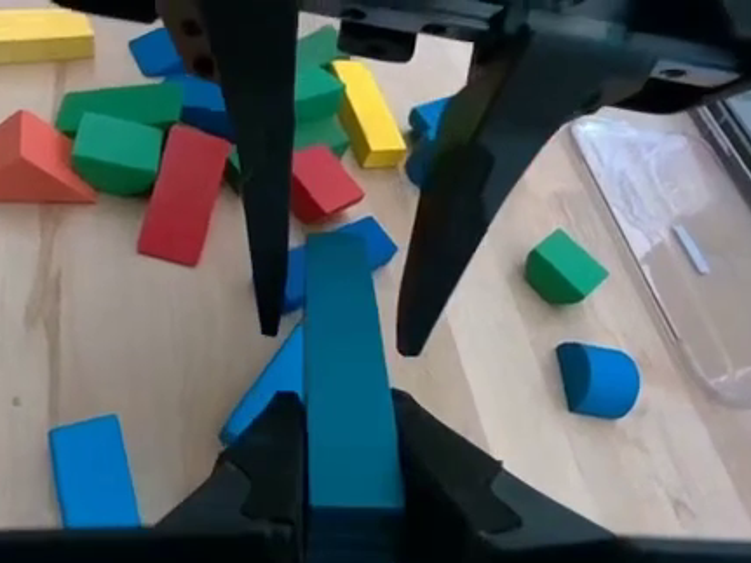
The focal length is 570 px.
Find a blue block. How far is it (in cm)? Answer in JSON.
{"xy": [94, 488], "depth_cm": 19.8}
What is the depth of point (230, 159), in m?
0.288
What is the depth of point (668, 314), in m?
0.344
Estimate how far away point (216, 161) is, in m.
0.277
